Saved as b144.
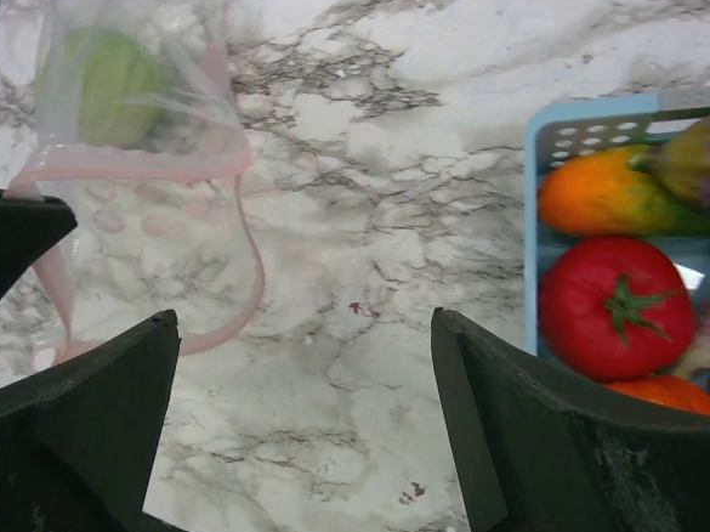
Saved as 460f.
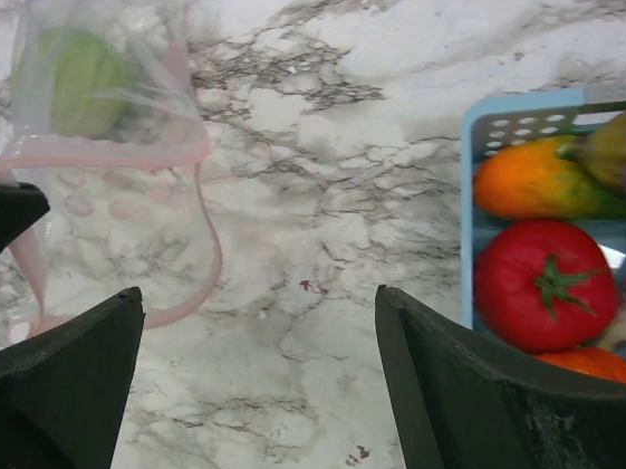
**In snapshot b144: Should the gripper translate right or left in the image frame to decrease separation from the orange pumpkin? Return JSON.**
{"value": "right"}

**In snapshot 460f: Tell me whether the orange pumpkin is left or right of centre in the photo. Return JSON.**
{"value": "right"}

